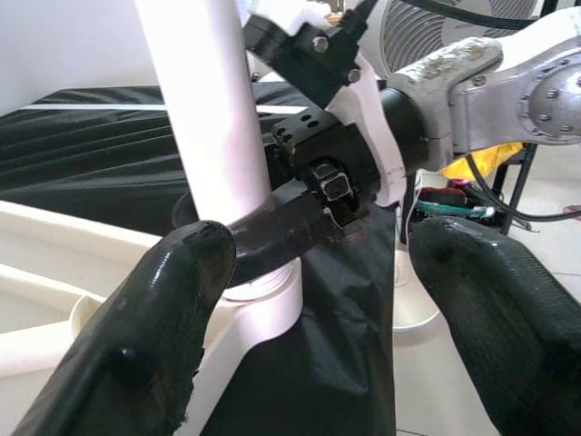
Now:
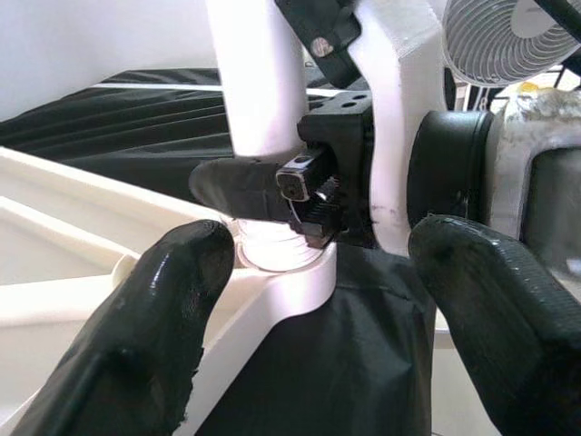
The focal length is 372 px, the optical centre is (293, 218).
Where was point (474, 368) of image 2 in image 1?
on the gripper
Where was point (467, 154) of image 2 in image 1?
moved
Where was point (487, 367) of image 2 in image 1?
on the gripper
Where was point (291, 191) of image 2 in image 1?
moved
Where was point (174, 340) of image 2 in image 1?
on the gripper
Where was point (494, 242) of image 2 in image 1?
on the gripper
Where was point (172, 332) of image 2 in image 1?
on the gripper
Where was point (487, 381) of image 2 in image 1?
on the gripper
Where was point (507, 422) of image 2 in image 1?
on the gripper
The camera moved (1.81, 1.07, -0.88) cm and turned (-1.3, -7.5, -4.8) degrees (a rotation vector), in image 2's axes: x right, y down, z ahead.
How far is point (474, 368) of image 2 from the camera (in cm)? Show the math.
Match in image 1: it moves with the camera, so can't triangulate
Depth ≈ 7.5 cm
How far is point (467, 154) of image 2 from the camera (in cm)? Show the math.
Match in image 1: it moved, so can't triangulate
Depth ≈ 9.9 cm
